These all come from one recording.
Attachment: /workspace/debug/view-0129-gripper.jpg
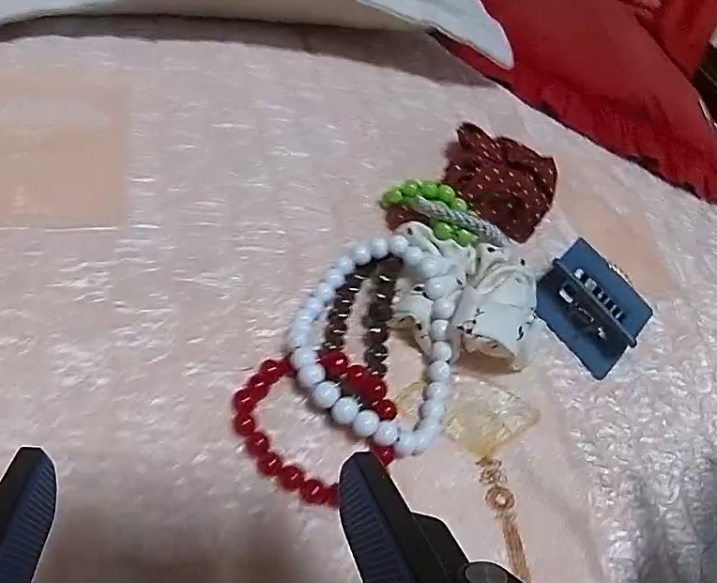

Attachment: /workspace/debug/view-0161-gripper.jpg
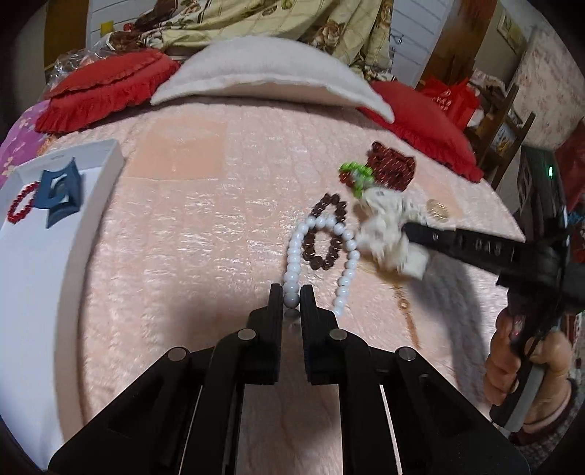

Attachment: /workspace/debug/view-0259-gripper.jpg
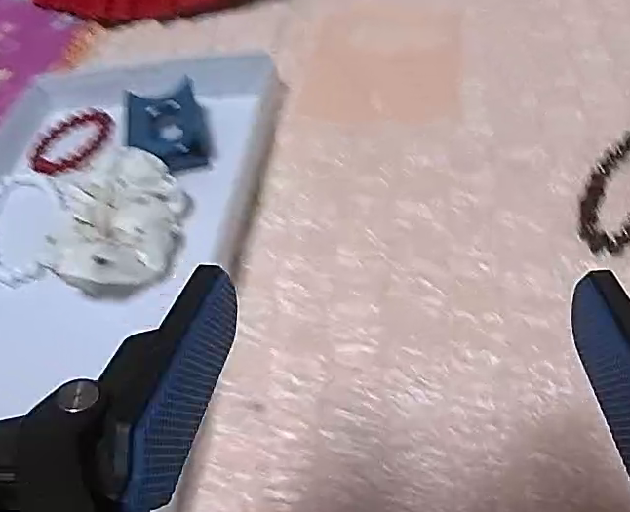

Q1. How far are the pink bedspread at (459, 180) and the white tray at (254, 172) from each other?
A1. 117 mm

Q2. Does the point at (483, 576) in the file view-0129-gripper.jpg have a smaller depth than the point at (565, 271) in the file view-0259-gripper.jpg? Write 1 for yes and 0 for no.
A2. 1

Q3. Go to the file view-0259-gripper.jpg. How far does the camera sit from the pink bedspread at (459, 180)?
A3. 319 mm

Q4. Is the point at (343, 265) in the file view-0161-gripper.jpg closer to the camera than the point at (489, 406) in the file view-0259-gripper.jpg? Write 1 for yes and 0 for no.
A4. 1

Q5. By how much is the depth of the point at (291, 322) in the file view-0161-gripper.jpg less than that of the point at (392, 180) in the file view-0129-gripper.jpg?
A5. 195 mm

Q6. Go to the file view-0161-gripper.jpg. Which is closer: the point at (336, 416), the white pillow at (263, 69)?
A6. the point at (336, 416)

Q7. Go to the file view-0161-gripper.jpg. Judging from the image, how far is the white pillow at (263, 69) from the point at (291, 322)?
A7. 355 mm

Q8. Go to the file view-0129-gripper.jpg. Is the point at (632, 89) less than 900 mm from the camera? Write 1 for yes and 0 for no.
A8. 1

